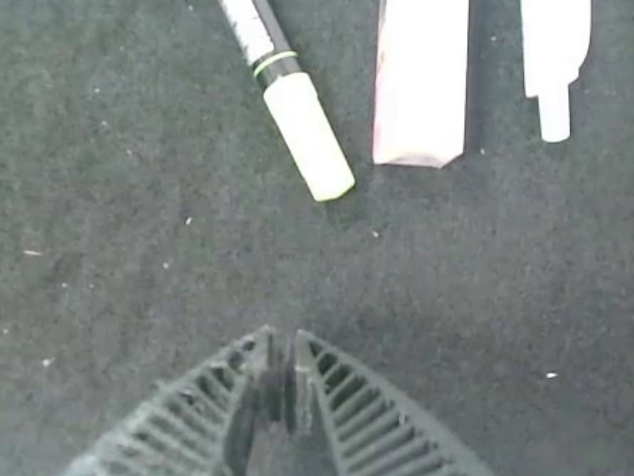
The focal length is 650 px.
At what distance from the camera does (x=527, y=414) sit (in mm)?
139

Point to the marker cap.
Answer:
(309, 137)

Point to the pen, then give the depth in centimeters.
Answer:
(554, 20), 14.1 centimeters

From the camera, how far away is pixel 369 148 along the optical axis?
14.4 centimetres

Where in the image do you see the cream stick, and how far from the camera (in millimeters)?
[423, 40], 130 millimeters

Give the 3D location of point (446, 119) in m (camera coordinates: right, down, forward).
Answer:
(0.026, -0.024, 0.132)

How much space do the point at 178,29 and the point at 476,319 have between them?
9.3 centimetres

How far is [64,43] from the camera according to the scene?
0.149 m

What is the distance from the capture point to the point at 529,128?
0.143 meters

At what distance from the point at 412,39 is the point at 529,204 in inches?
1.74

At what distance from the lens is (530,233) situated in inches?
5.57

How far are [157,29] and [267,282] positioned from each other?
0.063m

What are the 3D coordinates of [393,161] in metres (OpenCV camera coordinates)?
(0.017, -0.017, 0.143)

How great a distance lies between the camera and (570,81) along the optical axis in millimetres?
143

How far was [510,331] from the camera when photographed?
140 mm

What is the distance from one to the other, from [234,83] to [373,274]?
53mm

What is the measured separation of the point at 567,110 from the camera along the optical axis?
0.469 feet
